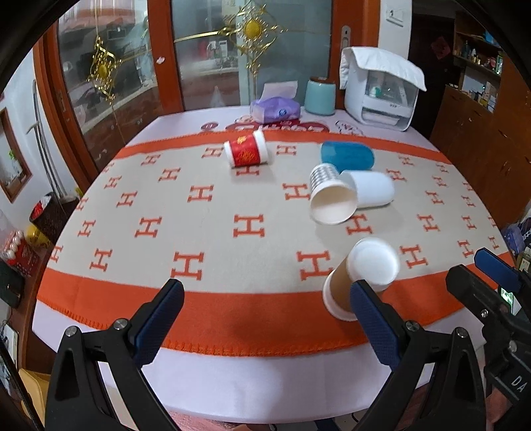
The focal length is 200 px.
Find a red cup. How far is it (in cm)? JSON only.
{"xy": [248, 150], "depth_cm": 37.0}
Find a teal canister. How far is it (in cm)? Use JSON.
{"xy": [319, 100], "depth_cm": 59.0}
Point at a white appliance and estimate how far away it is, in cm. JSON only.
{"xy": [382, 84], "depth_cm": 48.7}
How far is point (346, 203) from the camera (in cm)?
28.8
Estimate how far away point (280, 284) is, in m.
0.25
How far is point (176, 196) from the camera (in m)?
0.35
